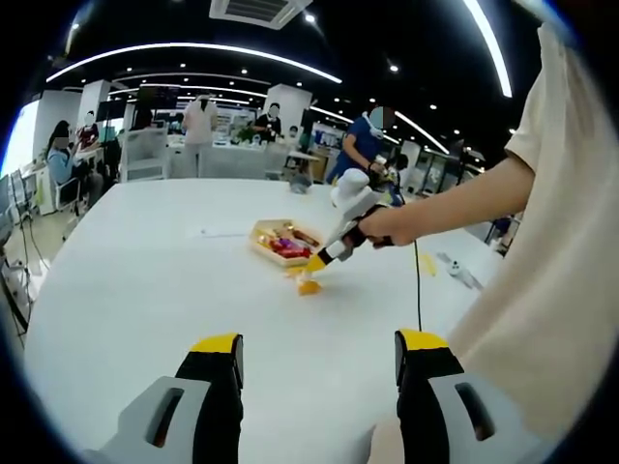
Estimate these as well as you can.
closer to camera: the spot at pixel 399,130 or the spot at pixel 280,266? Tell me briefly. Answer: Going with the spot at pixel 280,266.
Let me know the depth of the spot at pixel 293,73. [cm] Tell me briefly. Answer: That's 393 cm.
What's the spatial distance between the spot at pixel 280,266 and the spot at pixel 399,130 in cm? Tell me briefly. Answer: Looks like 614 cm.
Report the depth value at the spot at pixel 232,107. [cm] Tell me briefly. Answer: About 479 cm.
Need depth of the spot at pixel 423,300 from the camera. [cm] Tell me briefly. Answer: Maybe 47 cm.
what depth is the spot at pixel 318,279 at
[cm] Tell me briefly. Answer: Somewhere near 45 cm.
I'd like the distance from the camera to the spot at pixel 280,289. [cm] Tell me briefly. Answer: Looks like 40 cm.
